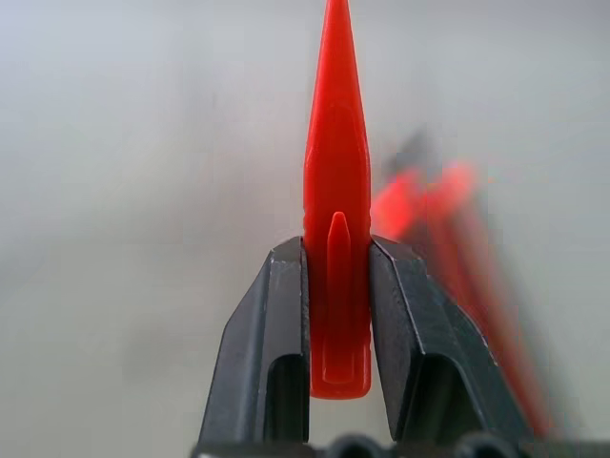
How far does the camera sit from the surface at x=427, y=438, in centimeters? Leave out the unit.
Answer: 6.2
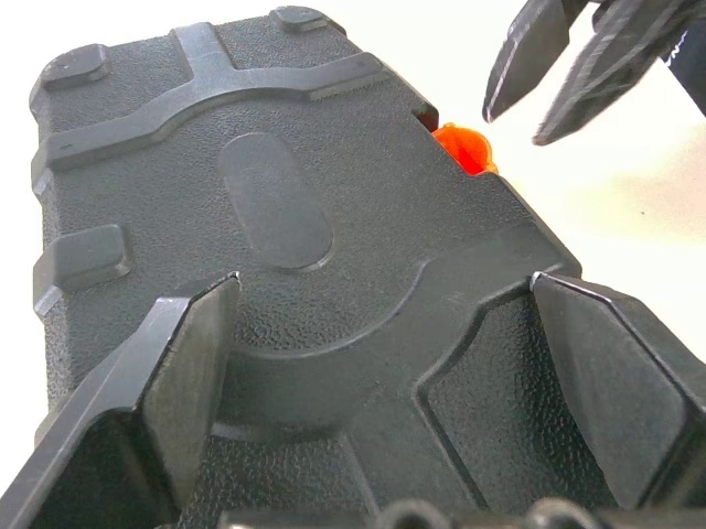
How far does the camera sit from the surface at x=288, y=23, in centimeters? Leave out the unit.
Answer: 17.5
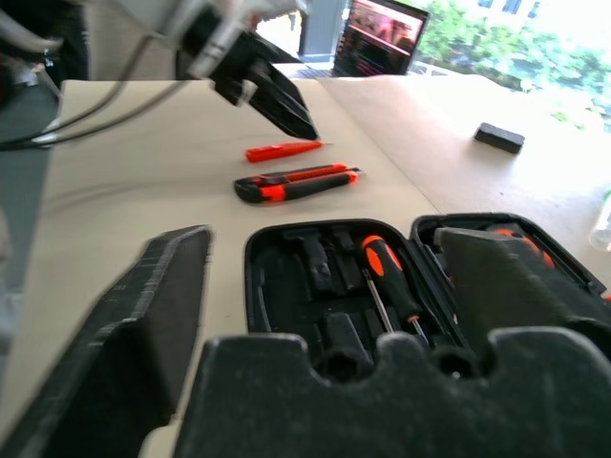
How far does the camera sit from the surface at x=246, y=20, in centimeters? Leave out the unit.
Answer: 29.5
